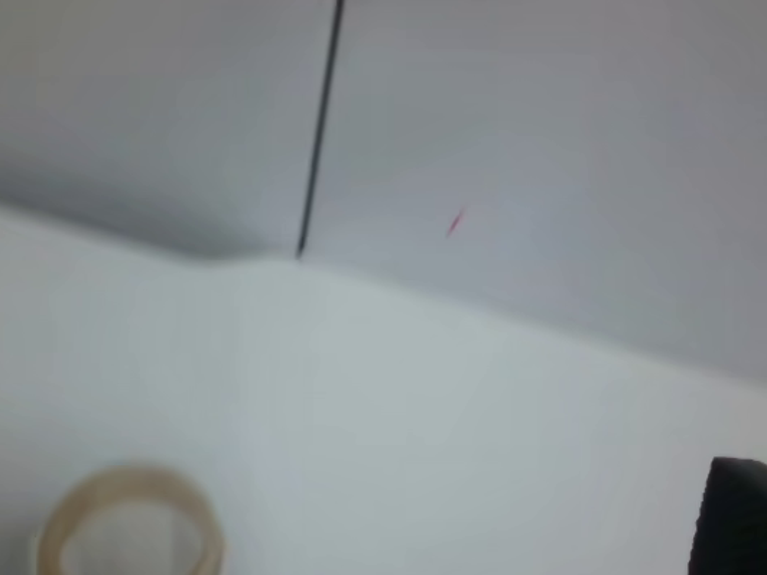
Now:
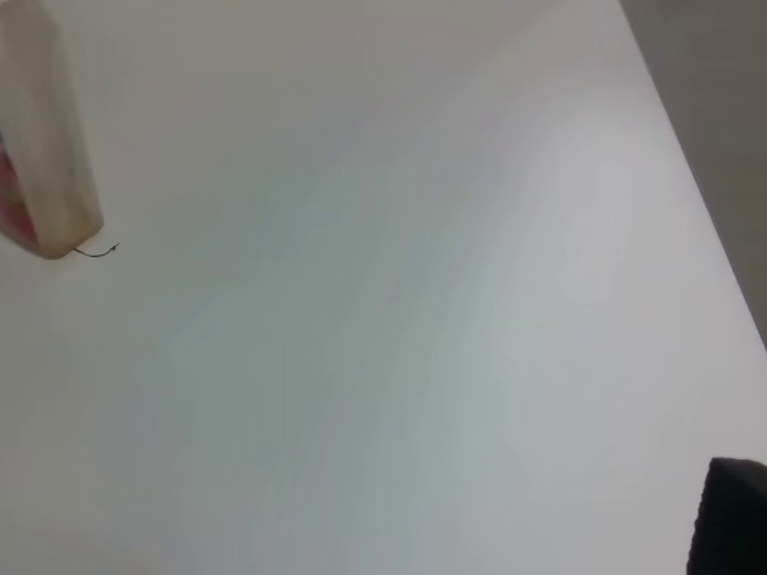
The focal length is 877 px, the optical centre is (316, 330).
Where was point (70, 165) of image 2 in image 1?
out of view
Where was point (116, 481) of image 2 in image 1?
out of view
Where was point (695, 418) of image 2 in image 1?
out of view
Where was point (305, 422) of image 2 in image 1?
out of view
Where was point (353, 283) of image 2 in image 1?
out of view
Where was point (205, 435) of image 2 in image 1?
out of view
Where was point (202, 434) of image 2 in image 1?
out of view
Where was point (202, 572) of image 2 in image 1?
out of view
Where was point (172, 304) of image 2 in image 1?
out of view
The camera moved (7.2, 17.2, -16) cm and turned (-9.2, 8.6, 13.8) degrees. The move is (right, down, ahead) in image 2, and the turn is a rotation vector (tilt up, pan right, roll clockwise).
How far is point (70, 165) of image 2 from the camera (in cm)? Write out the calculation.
In image 1: out of view, so can't triangulate
Depth ≈ 41.2 cm
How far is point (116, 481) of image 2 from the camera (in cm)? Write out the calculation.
In image 1: out of view, so can't triangulate
Depth ≈ 37.9 cm
